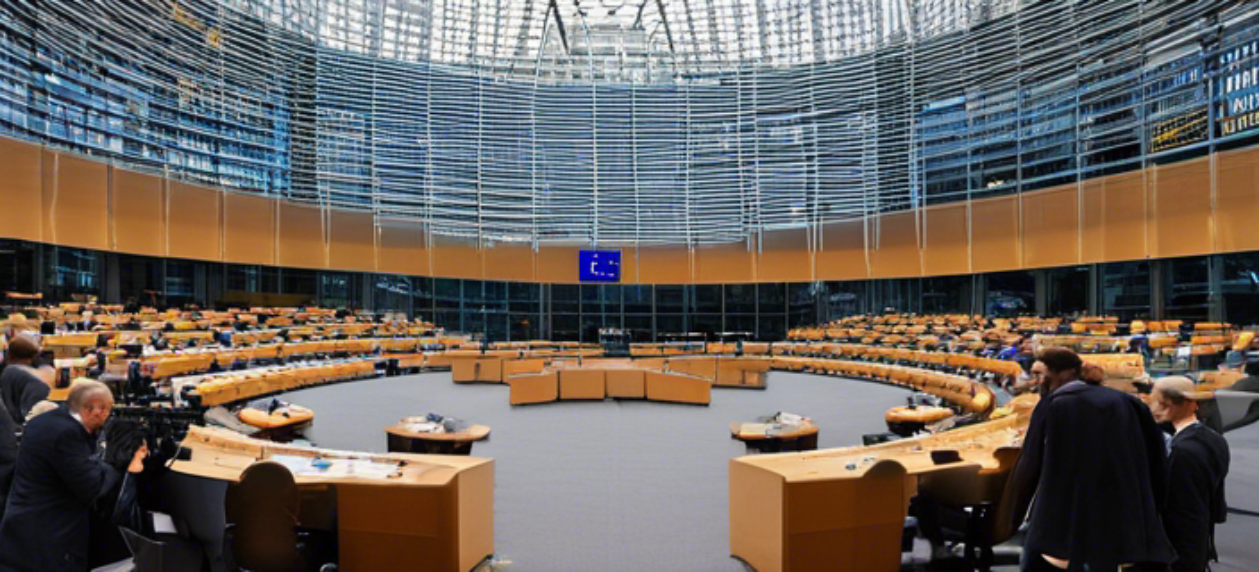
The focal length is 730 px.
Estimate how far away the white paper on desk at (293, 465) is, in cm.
460.2
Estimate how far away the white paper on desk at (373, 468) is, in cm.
454.1
